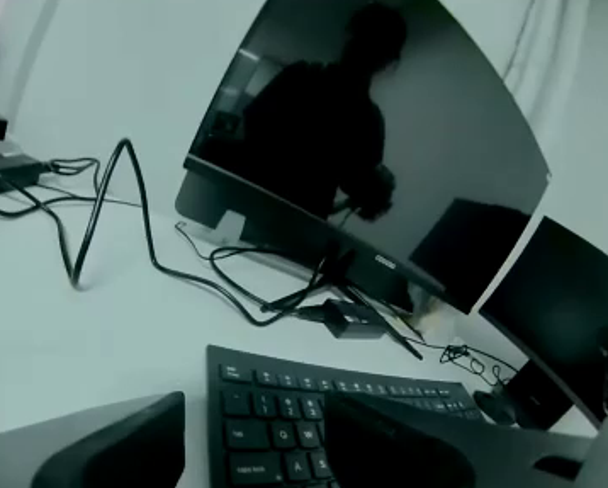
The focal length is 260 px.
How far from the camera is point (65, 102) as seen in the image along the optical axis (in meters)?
0.300

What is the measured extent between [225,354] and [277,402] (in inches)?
1.90

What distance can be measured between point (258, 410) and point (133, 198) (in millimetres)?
391

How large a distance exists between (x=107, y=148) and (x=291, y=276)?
0.382m

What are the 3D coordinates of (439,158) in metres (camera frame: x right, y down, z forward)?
(0.194, -0.122, 0.355)

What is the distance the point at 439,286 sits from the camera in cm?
45.8

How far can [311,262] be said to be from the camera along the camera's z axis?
1.547 ft

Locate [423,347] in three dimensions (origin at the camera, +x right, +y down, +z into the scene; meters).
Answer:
(0.253, 0.207, 0.495)

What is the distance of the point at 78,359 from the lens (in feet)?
0.347

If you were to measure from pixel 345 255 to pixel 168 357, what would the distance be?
0.361 m

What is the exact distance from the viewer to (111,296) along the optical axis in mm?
167

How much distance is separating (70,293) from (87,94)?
1.286 feet

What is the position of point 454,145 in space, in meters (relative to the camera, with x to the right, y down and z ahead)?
(0.221, -0.145, 0.355)

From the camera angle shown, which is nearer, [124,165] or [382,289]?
[124,165]

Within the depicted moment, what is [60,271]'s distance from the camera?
15.1 cm

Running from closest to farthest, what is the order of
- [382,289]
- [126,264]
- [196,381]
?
[196,381] → [126,264] → [382,289]

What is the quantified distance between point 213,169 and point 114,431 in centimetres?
26.0

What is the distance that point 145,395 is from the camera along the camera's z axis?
11.6 centimetres

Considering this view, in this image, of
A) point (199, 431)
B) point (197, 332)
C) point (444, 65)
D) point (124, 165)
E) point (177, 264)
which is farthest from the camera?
point (124, 165)

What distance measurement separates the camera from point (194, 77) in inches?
14.83

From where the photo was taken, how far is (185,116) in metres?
0.386

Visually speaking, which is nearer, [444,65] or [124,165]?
[444,65]

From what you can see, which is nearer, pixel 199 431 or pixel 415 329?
pixel 199 431
